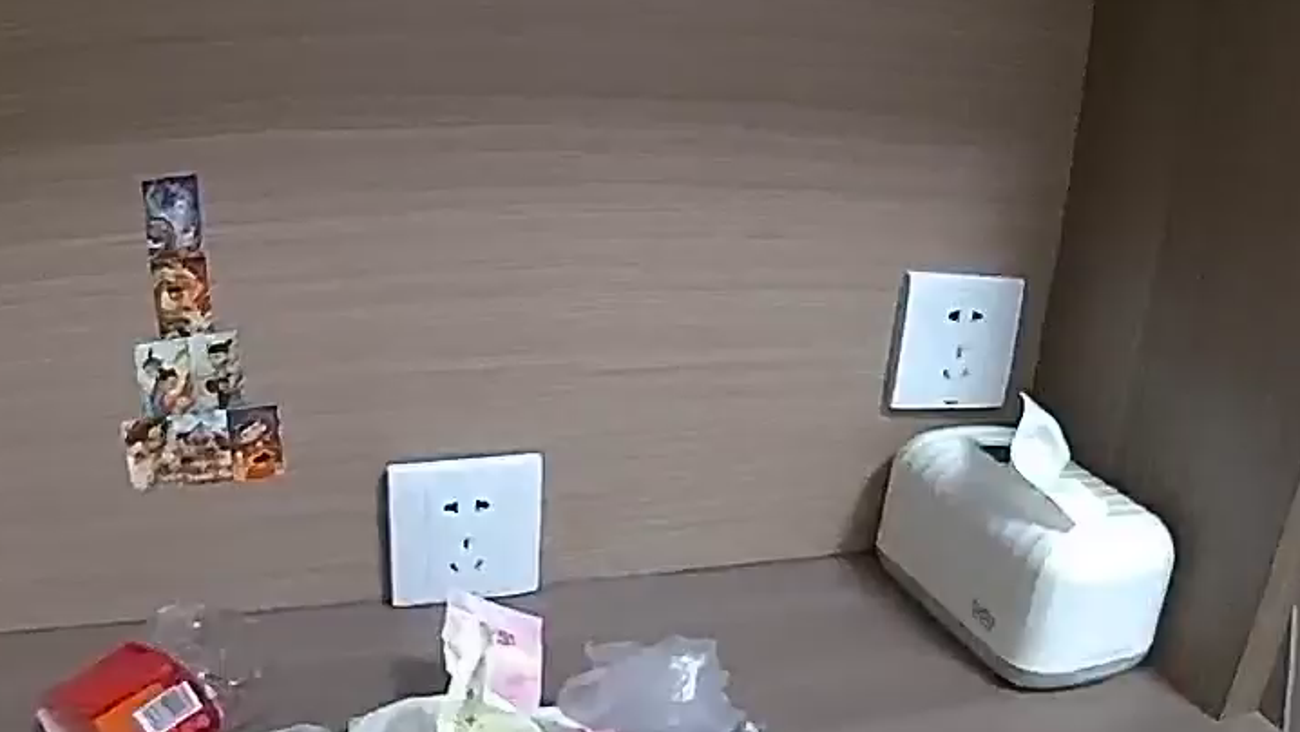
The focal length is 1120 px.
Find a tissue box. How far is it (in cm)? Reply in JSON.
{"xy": [1054, 593], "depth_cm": 55.1}
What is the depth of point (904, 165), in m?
0.602
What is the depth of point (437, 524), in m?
0.594
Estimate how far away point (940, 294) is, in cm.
64.3
